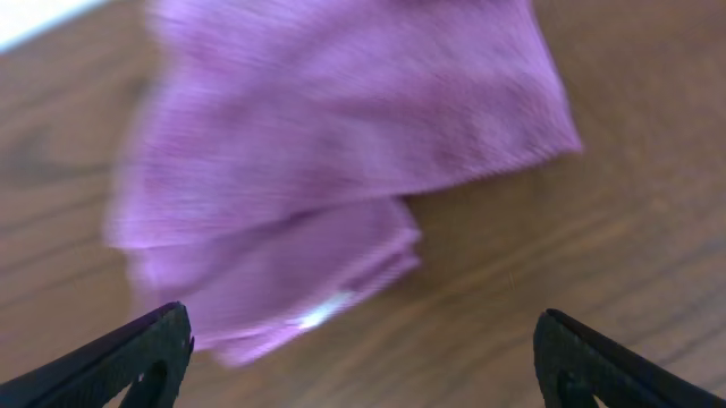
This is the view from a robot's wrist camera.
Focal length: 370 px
(1) Relative to the gripper, where exactly is the cloth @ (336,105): left/right, above/below, ahead/behind? Answer in mm.
Solution: Left by 11 millimetres; up by 42 millimetres; forward by 96 millimetres.
(2) The small white tag is on the left or the right of the end effector?
Solution: Left.
(3) Forward gap along the gripper's pointing direction between gripper tips and the small white tag? Answer in mm.
Solution: 41 millimetres.
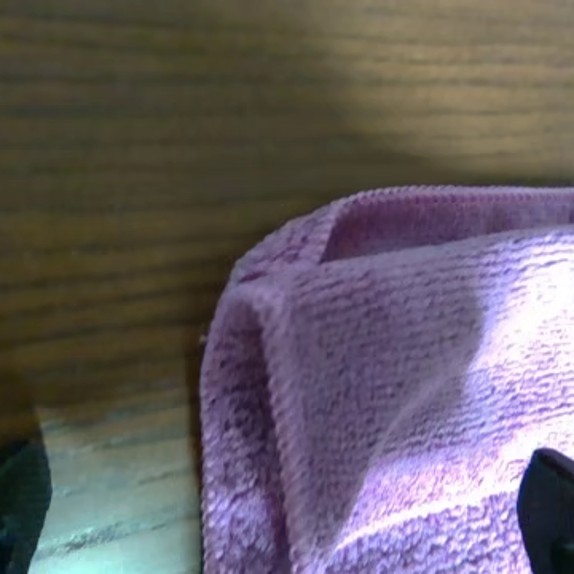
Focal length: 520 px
(4) Relative to the gripper, where exactly is the cloth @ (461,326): left/right, above/below, ahead/behind? Answer in mm.
Solution: Right by 37 millimetres; up by 19 millimetres; forward by 20 millimetres.
